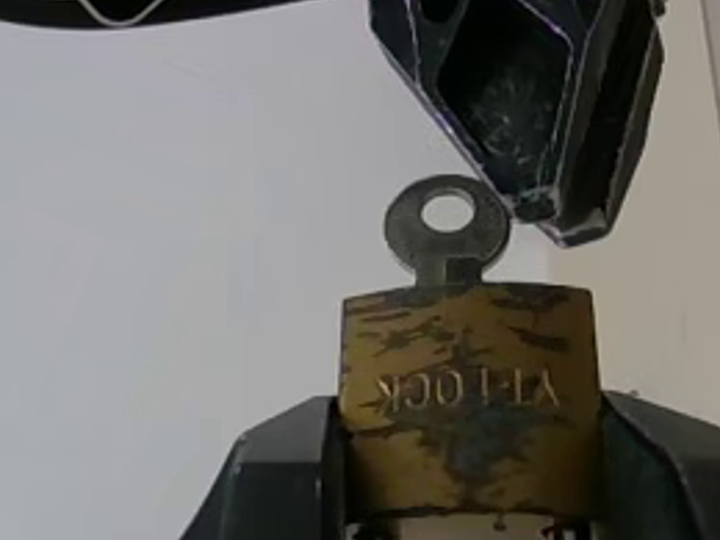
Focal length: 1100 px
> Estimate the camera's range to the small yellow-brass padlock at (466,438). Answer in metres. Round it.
0.09 m.
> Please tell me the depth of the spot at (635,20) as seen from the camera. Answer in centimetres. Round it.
10 cm.
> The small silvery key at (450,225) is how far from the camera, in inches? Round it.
4 in.
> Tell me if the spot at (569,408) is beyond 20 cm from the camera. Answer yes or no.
No.
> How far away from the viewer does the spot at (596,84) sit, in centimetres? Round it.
10 cm.
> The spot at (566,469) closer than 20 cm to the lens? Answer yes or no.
Yes.
